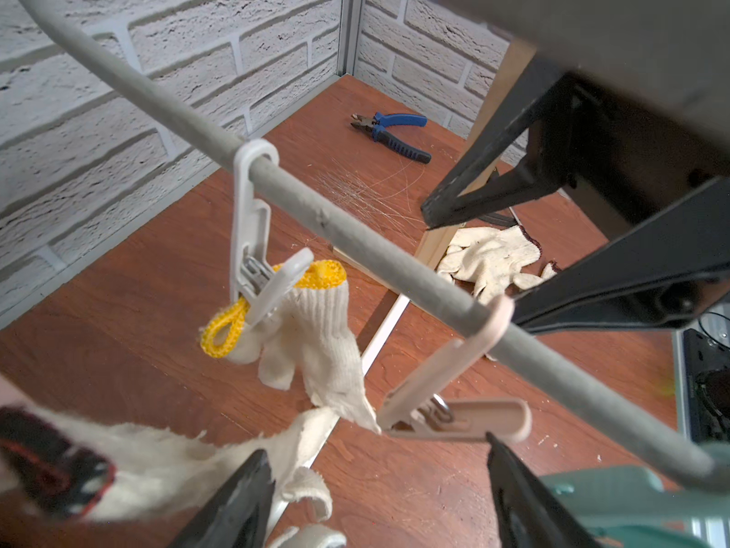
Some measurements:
What depth would a depth sensor at the camera report for pixel [477, 66]? Answer: 22.1 inches
Find the distance between pixel [388, 57] and the camera. Answer: 25.1 inches
Depth to pixel [445, 92], please. Answer: 24.3 inches
